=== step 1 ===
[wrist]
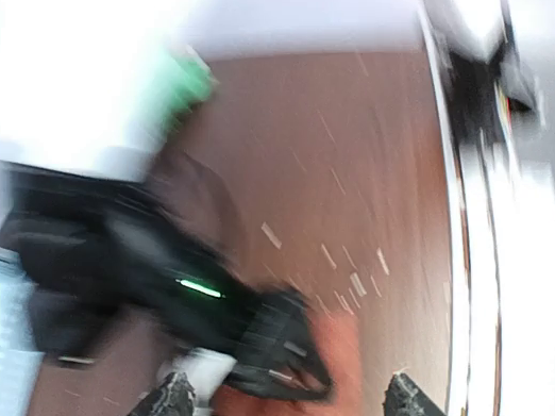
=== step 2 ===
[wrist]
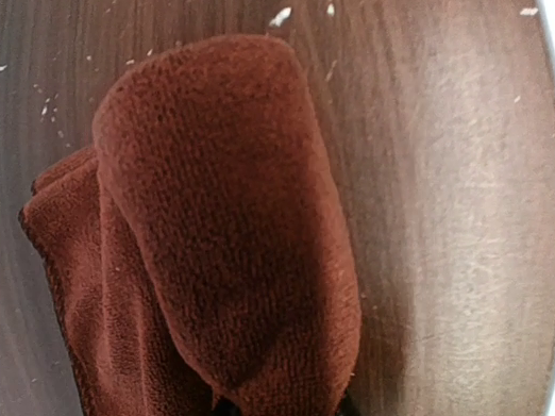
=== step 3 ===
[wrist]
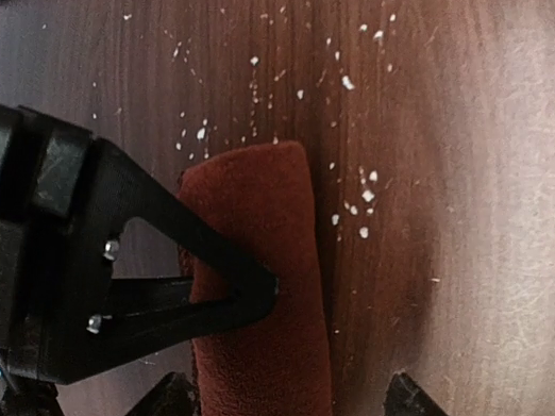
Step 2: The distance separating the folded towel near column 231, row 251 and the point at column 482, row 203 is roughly 75mm.
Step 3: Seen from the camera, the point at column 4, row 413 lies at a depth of 91mm.
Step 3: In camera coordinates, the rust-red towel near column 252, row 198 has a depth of 126mm.
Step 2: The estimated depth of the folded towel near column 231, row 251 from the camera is 80mm.
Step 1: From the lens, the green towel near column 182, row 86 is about 503mm away.
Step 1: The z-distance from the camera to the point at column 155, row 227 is 195mm.
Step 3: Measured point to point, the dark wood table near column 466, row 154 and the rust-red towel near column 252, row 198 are 83mm apart.
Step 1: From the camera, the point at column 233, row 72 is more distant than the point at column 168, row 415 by 470mm.
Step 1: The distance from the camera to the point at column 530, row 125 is 363mm.
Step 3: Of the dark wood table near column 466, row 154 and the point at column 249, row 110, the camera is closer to the dark wood table near column 466, row 154.
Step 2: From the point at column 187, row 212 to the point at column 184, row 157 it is 13mm.
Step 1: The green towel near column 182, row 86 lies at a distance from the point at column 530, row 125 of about 485mm.
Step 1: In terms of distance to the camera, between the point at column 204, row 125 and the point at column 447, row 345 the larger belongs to the point at column 204, row 125.
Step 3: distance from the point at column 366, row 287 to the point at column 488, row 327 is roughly 56mm
